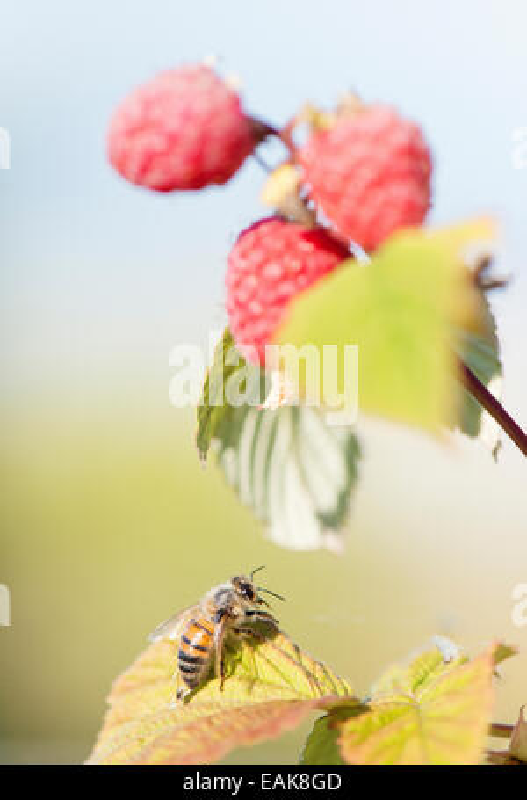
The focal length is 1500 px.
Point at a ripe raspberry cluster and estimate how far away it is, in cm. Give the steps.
Position in the image: (331, 185)
Edges: (113, 125), (418, 224)
Size in pixels = √((418 - 113)² + (224 - 125)²) = 321 px
Physical size ≈ 3.2 cm
Distance from the camera = focal length · physical size / size in pixels = 1500 · 3.2 / 321 = 15.0 cm
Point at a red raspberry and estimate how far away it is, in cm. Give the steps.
Position in the image: (180, 130)
Edges: (109, 148), (246, 116)
Size in pixels = √((246 - 109)² + (148 - 116)²) = 141 px
Physical size ≈ 1.4 cm
Distance from the camera = focal length · physical size / size in pixels = 1500 · 1.4 / 141 = 14.9 cm
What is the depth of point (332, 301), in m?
0.133
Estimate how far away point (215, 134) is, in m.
0.148
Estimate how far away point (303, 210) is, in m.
0.155
